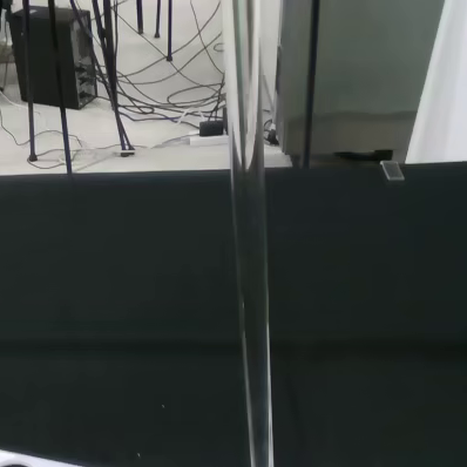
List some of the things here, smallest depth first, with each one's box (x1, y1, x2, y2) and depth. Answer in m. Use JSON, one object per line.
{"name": "white power strip", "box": [189, 135, 229, 147], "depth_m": 2.672}
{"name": "black computer tower", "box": [9, 6, 97, 109], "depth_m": 2.795}

